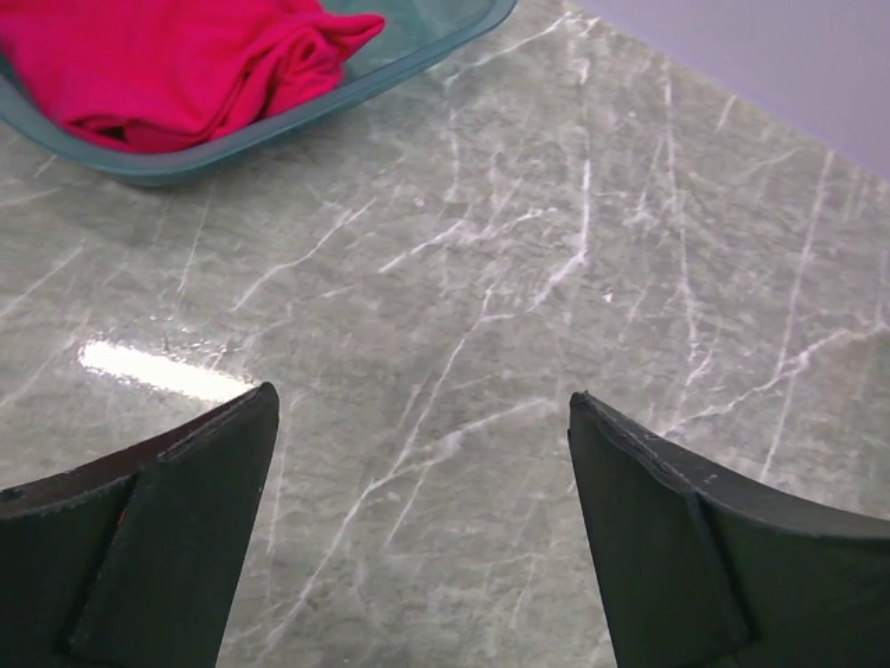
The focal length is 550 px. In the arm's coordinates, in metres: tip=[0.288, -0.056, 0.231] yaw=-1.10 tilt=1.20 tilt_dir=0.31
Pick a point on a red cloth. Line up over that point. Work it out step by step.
Red cloth: at (136, 75)
Going straight down, the gripper lands at: (302, 453)
Gap right in the image ≈ -0.122 m
Gap up in the image ≈ 0.210 m
Image right, in the arm's axes = (cos(yaw), sin(yaw)) = (cos(-1.10), sin(-1.10)) = (0.454, -0.891)
Image up, in the arm's axes = (-sin(yaw), cos(yaw)) = (0.891, 0.454)
Move = gap right · image right + gap up · image up = -0.122 · (0.454, -0.891) + 0.210 · (0.891, 0.454) = (0.132, 0.204) m
Target = tip + move = (0.288, -0.056) + (0.132, 0.204) = (0.420, 0.148) m
Length of the move = √(0.132² + 0.204²) = 0.243 m
Lined up to begin with (within 0.02 m)? 0.243 ≥ 0.02, so no
